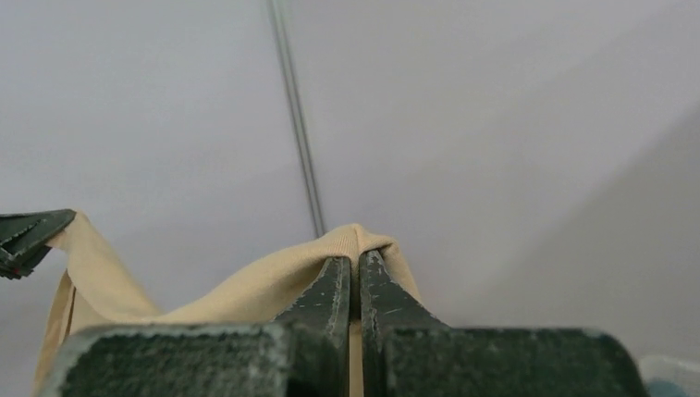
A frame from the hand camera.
Would the point at [627, 31] be more than 0.3 metres from the camera in this shot? Return a boolean. -> True
Relative to the camera, is the point at [256, 11] farther off than the point at [616, 211]? Return a boolean. -> True
I'm trying to tell which is farther from the camera, the point at [578, 158] or the point at [315, 110]. -> The point at [315, 110].
Say whether the point at [356, 96] is located less than 0.62 metres from the camera that shot this. Return a boolean. -> False
How far does the point at [279, 62] lie from the point of view of this shot? -> Around 1.118 metres.
What's the 3D distance the point at [279, 62] to the point at [315, 110]? -> Around 0.169 metres.
